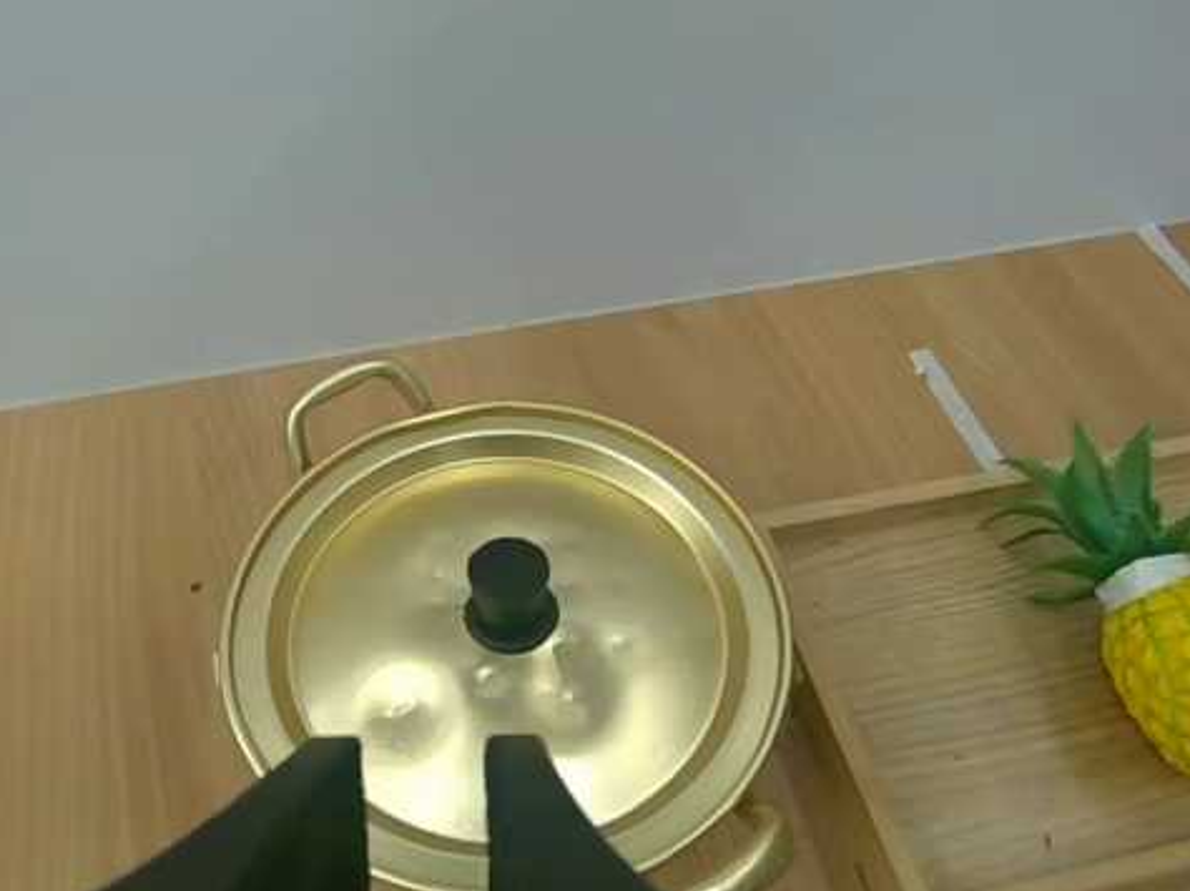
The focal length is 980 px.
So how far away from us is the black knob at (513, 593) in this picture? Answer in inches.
Close to 10.7 inches.
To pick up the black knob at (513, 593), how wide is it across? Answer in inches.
0.9 inches or so.
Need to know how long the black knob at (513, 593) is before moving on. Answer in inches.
Estimated 1.3 inches.
